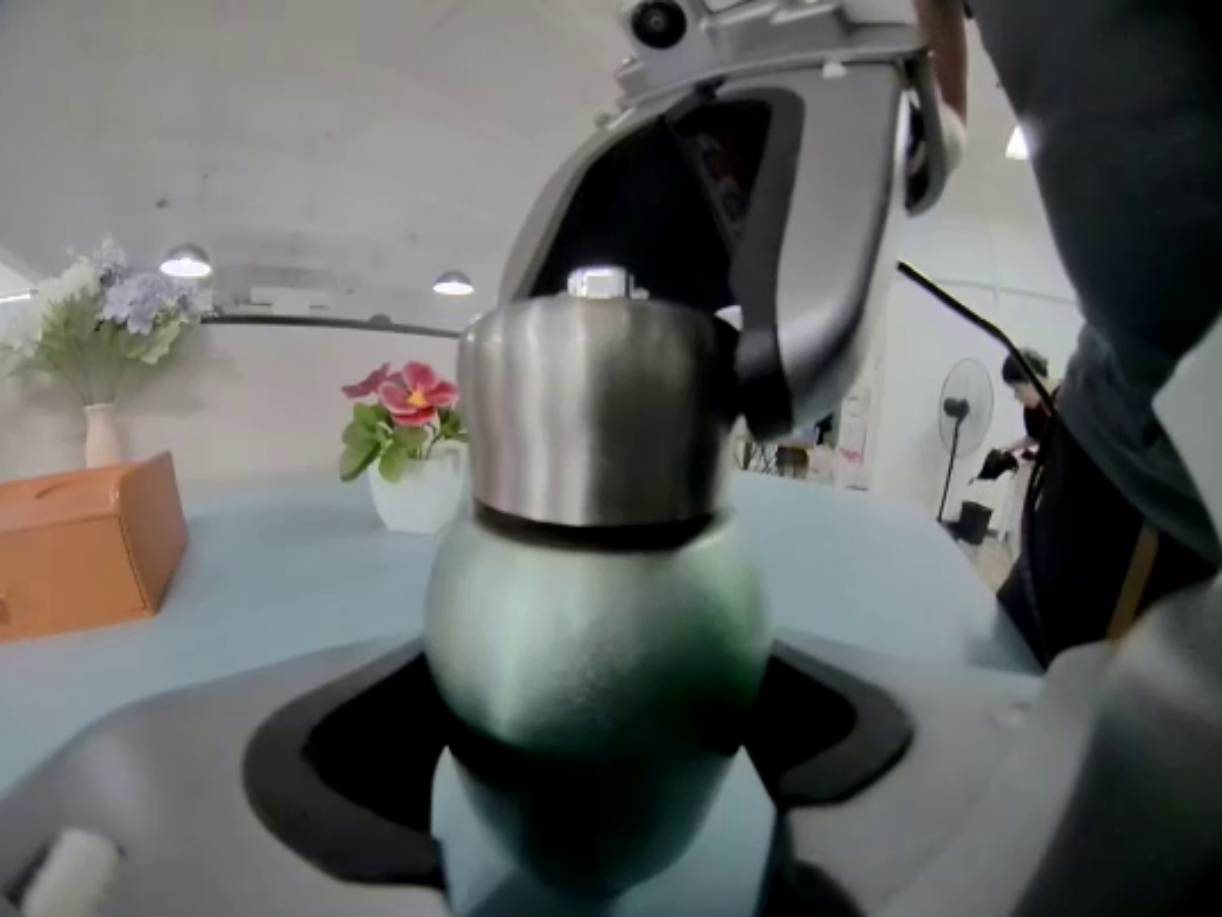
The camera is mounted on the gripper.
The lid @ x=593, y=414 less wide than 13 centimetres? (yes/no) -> yes
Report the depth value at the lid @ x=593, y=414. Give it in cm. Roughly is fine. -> 6 centimetres
